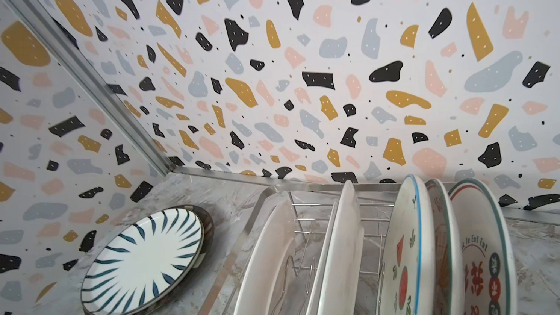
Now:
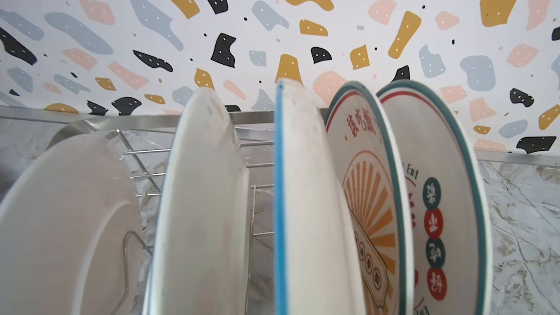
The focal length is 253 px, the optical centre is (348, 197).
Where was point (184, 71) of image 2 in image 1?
[322, 150]
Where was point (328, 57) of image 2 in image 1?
[425, 138]
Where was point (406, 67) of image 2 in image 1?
[496, 144]
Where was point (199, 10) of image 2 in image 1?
[337, 115]
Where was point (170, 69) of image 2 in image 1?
[313, 149]
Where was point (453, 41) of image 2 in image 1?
[543, 122]
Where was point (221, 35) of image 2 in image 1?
[349, 128]
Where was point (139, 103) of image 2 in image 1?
[290, 170]
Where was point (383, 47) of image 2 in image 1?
[473, 130]
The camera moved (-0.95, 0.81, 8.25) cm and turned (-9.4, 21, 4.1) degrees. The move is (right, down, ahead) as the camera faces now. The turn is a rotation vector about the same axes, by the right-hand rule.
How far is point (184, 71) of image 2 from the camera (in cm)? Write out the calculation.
In image 1: (322, 150)
Lens distortion: small, but non-square pixels can throw off triangulation
Depth by eye ≈ 34.5 cm
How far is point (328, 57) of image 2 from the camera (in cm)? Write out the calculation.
In image 1: (425, 138)
Lens distortion: small, but non-square pixels can throw off triangulation
Depth by eye ≈ 32.3 cm
